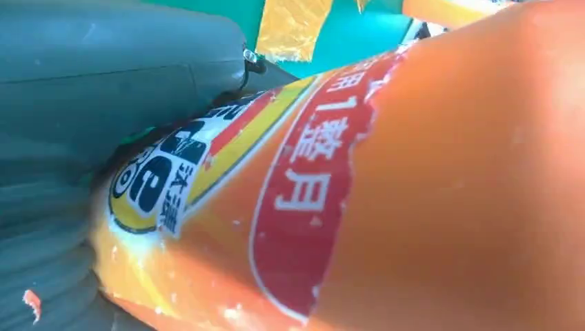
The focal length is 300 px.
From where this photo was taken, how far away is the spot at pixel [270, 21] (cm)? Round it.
about 38 centimetres

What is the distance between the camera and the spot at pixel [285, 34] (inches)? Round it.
about 16 inches

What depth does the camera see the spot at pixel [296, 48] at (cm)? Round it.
about 44 centimetres

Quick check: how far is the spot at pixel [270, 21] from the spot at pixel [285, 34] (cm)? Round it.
about 3 centimetres

